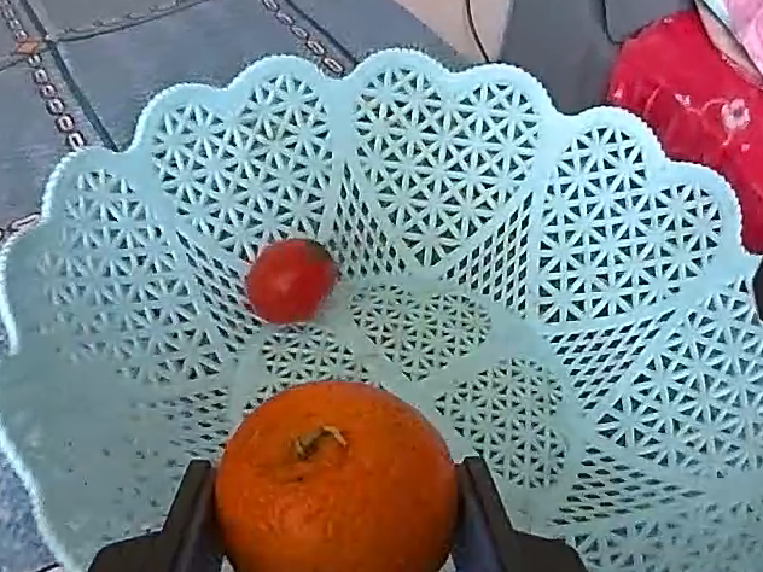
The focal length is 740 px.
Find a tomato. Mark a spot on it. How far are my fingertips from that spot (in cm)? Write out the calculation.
Where the fingertips would meet: at (334, 485), depth: about 13.1 cm
Tomato: at (293, 274), depth: about 22.4 cm
Forward = object depth - fingertip depth = 22.4 - 13.1 = 9.3 cm
Right of the fingertips: about -1.3 cm
Down from the fingertips: about -4.0 cm
Distance = sqrt(forward^2 + right^2 + down^2) = sqrt(9.3^2 + (-1.3)^2 + (-4.0)^2) = 10.2 cm
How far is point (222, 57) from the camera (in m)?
0.332
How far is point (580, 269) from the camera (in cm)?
23.9
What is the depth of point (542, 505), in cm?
19.5
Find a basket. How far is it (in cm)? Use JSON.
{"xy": [541, 280], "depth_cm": 24.4}
